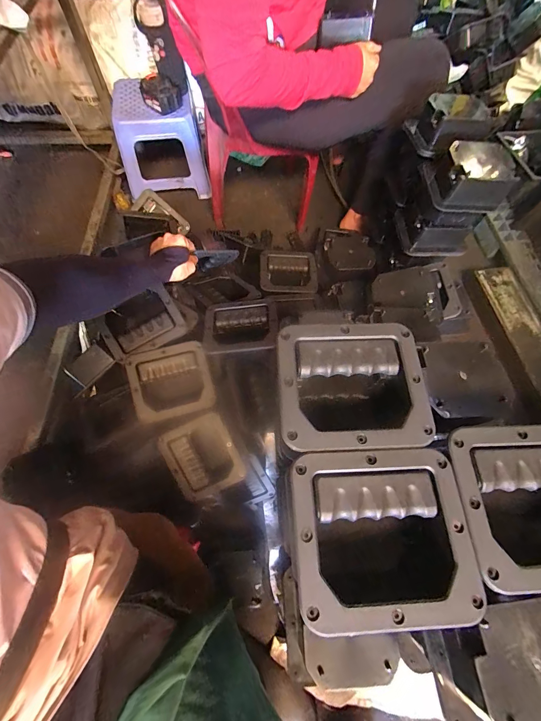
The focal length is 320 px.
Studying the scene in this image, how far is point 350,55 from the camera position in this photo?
658 mm

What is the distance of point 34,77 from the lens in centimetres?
108.3

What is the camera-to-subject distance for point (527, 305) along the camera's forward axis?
99.5 centimetres

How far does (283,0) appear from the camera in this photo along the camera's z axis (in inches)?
23.60

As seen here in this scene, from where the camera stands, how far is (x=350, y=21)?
2.229ft

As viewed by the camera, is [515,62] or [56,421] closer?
[56,421]

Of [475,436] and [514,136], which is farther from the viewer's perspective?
[514,136]

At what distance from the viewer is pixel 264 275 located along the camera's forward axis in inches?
33.13

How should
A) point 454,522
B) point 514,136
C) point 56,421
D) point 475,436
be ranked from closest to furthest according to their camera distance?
point 454,522 < point 475,436 < point 56,421 < point 514,136

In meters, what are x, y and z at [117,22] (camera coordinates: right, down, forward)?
(-0.518, -1.146, 1.075)

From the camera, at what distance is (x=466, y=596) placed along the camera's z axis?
0.821ft

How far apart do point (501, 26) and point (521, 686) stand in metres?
1.974

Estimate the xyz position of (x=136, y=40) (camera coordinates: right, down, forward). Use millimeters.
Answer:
(-448, -1072, 1063)

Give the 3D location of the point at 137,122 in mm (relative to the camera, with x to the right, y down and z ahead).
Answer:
(-410, -732, 977)

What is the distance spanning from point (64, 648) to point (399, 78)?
1.127m

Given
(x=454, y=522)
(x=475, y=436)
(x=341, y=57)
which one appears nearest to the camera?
(x=454, y=522)

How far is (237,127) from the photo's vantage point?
0.852m

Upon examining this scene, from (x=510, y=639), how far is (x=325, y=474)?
22.9 cm

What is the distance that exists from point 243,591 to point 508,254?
1.291 meters

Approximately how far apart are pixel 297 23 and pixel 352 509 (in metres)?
0.914

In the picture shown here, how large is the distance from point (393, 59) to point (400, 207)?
329 mm

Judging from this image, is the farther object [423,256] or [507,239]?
[507,239]

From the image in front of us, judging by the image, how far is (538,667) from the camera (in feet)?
0.934
